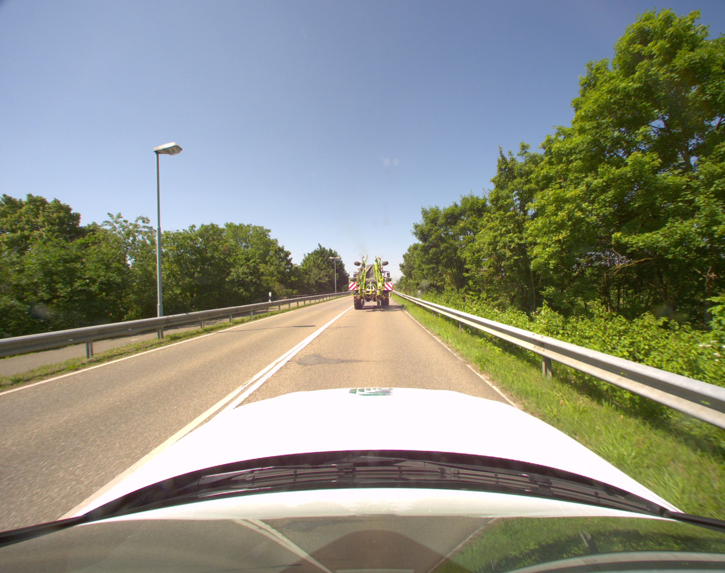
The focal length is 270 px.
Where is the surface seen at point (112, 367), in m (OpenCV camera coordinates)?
(-5.02, 1.60, 5.33)

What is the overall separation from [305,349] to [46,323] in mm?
11247

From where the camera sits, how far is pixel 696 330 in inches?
191

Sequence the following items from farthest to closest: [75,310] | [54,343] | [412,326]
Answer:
[75,310] → [412,326] → [54,343]

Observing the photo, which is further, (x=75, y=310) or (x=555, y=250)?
(x=75, y=310)

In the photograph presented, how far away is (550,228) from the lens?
7141mm

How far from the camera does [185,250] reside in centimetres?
1856

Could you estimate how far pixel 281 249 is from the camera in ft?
140

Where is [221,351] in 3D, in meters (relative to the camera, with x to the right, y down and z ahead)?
(-3.49, 1.57, 6.48)

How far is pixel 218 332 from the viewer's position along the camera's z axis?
9.55 meters

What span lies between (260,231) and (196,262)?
4587 cm

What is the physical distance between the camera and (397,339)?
7.57 meters

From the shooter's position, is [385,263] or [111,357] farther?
[385,263]

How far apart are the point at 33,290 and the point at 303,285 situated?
3865 cm

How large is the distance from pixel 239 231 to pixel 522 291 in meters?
57.2

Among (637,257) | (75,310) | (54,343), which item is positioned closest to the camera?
(54,343)

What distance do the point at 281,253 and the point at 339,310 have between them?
94.8 ft

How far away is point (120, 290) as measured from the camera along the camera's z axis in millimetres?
12712

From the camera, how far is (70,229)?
2828 centimetres

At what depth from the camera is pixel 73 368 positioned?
5.22 m

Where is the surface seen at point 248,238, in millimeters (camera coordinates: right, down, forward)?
(-25748, -9823, 58751)

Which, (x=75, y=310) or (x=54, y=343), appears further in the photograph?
(x=75, y=310)

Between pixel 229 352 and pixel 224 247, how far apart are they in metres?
14.3
